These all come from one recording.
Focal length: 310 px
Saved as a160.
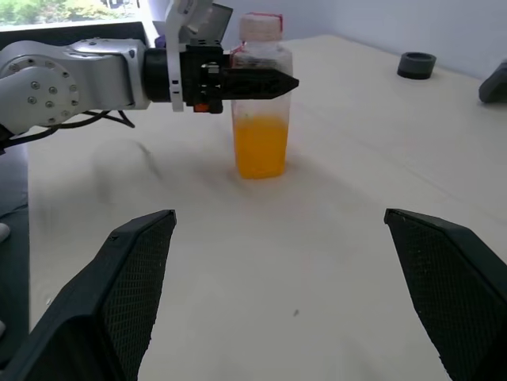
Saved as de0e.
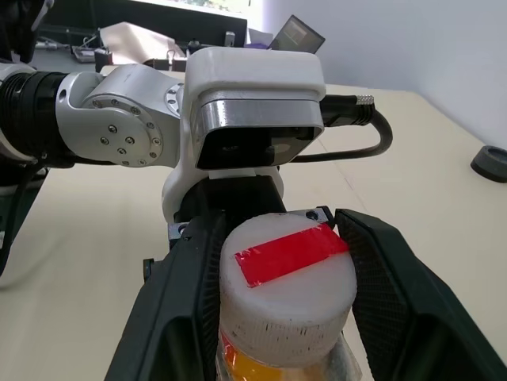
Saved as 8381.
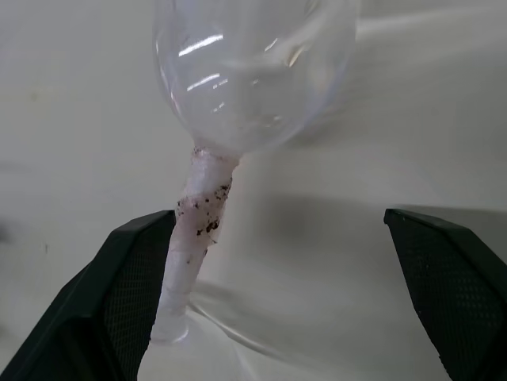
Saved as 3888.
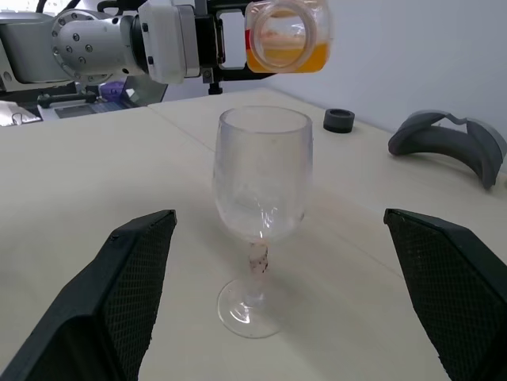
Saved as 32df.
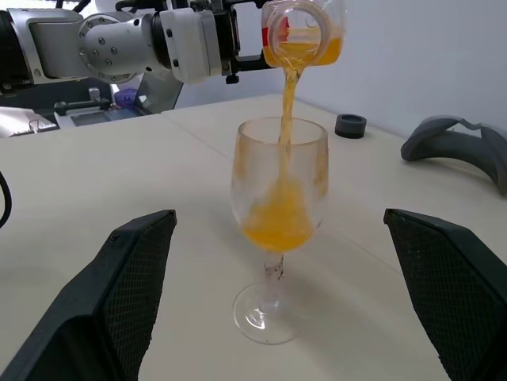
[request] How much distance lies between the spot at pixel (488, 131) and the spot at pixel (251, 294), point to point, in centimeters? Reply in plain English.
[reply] As the crow flies, the spot at pixel (488, 131) to the spot at pixel (251, 294) is 43.0 centimetres.
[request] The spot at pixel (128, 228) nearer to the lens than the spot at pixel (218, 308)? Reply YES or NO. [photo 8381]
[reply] YES.
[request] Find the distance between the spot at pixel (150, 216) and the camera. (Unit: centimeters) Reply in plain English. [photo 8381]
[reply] The photo places the spot at pixel (150, 216) at a depth of 9.4 centimetres.
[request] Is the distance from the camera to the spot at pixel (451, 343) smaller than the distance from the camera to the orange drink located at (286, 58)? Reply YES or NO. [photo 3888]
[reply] YES.
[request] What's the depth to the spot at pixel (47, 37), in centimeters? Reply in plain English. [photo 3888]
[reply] The depth of the spot at pixel (47, 37) is 24.9 centimetres.
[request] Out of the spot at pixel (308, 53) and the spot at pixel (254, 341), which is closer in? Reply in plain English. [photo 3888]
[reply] Of the spot at pixel (308, 53) and the spot at pixel (254, 341), the one in front from the camera's view is the spot at pixel (308, 53).
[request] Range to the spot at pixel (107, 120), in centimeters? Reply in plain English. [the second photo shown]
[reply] Measured from the camera, the spot at pixel (107, 120) is 18.5 centimetres away.
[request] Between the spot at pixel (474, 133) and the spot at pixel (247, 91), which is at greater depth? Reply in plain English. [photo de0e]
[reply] Of the spot at pixel (474, 133) and the spot at pixel (247, 91), the more distant from the viewpoint is the spot at pixel (474, 133).
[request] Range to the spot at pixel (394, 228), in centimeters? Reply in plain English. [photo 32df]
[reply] By my estimate, the spot at pixel (394, 228) is 9.9 centimetres from the camera.
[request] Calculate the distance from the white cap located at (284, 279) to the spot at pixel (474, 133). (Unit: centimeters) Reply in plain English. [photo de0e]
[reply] A string stretched from the white cap located at (284, 279) to the spot at pixel (474, 133) would measure 74.9 centimetres.
